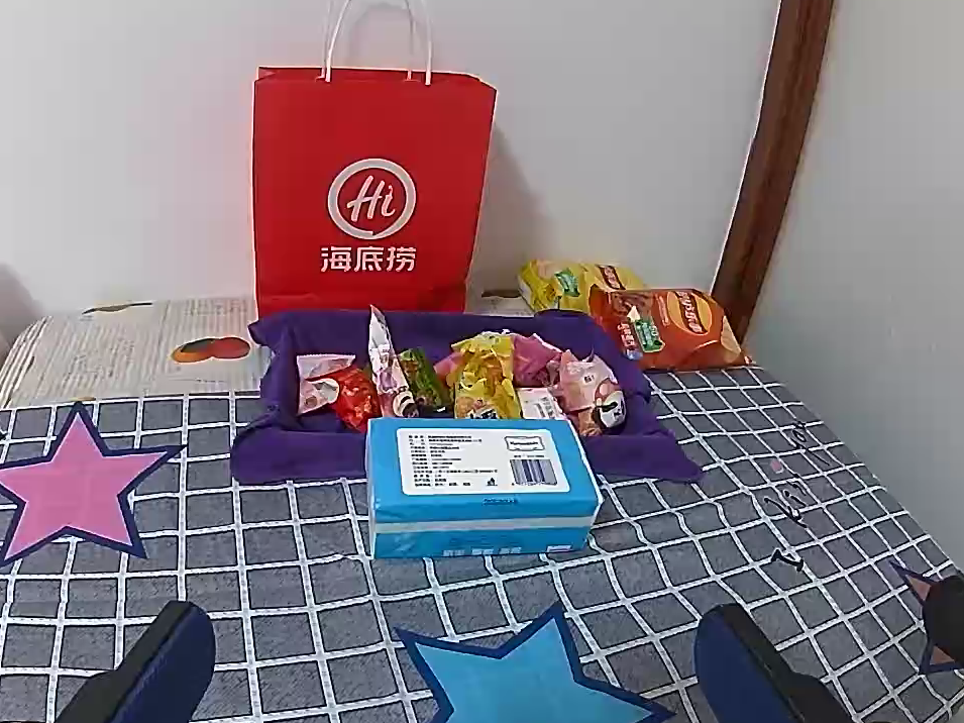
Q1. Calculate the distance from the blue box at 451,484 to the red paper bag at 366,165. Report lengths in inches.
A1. about 12.7 in

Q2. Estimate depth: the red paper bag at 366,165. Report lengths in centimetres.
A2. about 53.7 cm

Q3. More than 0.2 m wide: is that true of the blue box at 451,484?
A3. no

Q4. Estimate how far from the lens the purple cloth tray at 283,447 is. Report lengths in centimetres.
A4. about 45.8 cm

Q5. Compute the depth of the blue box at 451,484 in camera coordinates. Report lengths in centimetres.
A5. about 40.9 cm

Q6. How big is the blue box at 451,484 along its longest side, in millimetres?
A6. about 157 mm

